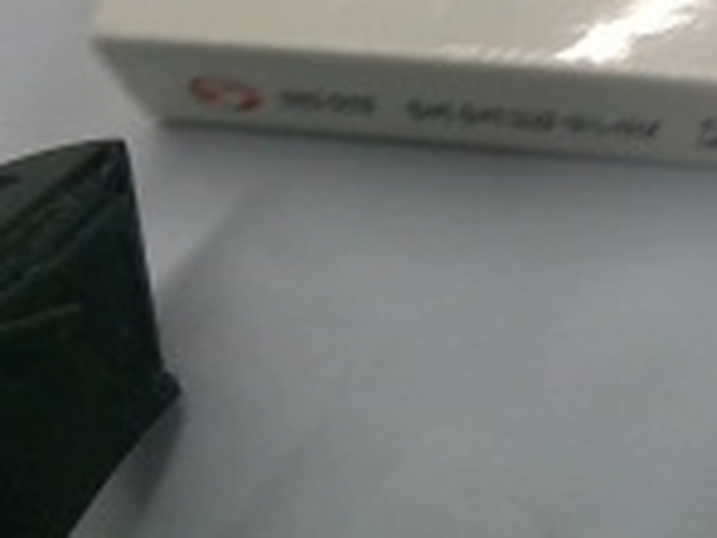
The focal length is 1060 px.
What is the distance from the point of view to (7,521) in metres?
0.077

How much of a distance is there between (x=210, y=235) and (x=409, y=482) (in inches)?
1.44

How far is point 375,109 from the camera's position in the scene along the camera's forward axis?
0.119 meters

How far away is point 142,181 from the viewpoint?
0.130 m

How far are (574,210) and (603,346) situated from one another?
16 mm

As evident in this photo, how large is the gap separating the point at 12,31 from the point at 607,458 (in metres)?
0.087

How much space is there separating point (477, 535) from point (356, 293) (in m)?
0.029

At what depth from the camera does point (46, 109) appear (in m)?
0.132

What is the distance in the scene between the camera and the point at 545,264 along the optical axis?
0.116 m

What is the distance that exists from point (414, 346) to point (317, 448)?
14mm

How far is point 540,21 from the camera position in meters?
0.108

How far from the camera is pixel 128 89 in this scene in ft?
0.411

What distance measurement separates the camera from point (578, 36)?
0.106 meters

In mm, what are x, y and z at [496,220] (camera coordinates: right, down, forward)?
(16, -5, 119)

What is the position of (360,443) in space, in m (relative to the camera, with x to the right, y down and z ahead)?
(0.001, 0.018, 0.113)

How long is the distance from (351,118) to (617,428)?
4.6cm

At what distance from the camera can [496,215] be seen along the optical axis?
0.119 metres

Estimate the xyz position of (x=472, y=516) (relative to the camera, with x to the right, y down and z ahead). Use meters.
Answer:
(0.012, 0.025, 0.108)
